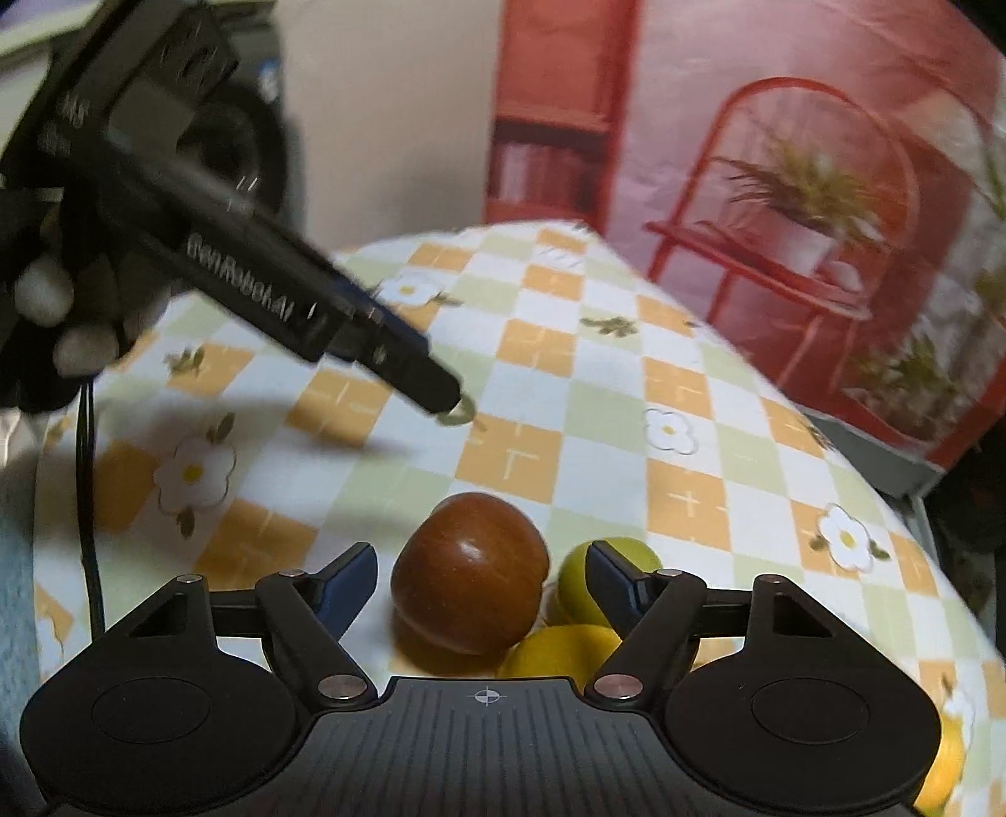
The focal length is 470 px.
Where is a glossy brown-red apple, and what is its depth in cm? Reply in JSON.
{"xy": [468, 575], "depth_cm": 15.7}
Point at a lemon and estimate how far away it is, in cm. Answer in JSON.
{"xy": [563, 651], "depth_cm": 14.8}
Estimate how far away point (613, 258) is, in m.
0.47
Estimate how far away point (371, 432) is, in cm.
27.0
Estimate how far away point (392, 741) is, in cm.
4.7
